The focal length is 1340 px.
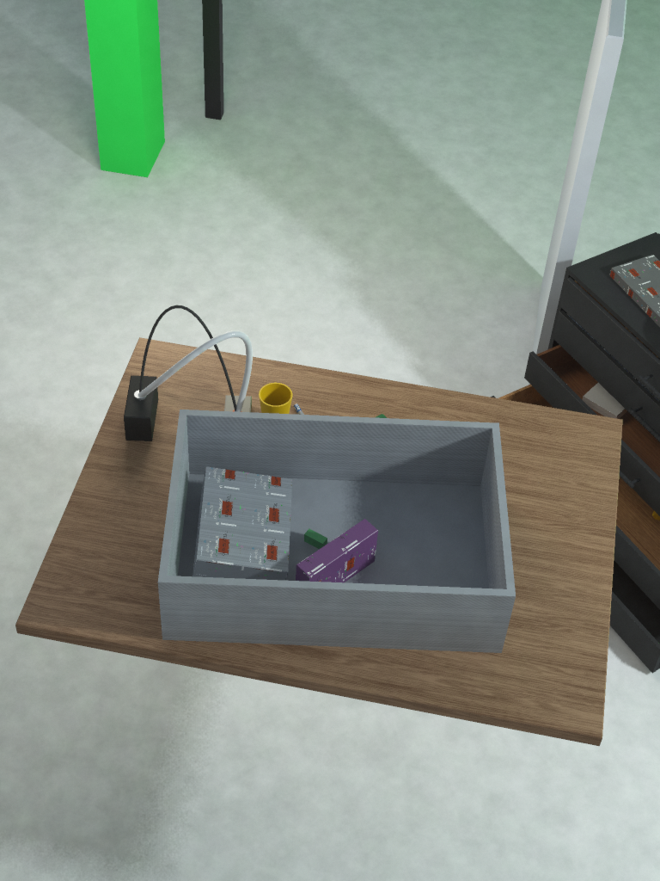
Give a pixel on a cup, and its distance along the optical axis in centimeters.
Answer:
[275, 398], 270.3 centimeters

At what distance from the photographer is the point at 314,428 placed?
2.515m

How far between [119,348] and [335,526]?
61.07 inches

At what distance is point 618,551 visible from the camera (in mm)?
3256

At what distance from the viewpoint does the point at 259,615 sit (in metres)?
2.297

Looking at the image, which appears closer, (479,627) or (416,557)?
(479,627)

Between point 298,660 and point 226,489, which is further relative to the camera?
point 226,489

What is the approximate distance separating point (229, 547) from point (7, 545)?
3.866 ft

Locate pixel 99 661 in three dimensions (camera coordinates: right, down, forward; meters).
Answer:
(-0.547, 0.523, 3.171)

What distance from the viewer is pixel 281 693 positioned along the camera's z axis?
10.285 ft

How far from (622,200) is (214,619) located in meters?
2.716

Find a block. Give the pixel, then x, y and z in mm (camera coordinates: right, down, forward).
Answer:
[315,539], at (-26, 184, 2493)

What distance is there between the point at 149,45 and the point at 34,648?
2.009 metres

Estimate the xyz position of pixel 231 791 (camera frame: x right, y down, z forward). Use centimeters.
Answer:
(-21.8, 77.5, 295.9)

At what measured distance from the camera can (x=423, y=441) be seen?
8.321ft

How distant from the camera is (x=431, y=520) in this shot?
8.409ft

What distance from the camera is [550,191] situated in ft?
14.773

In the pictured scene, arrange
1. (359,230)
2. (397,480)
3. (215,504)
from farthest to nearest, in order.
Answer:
1. (359,230)
2. (397,480)
3. (215,504)

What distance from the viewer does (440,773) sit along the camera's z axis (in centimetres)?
301.1
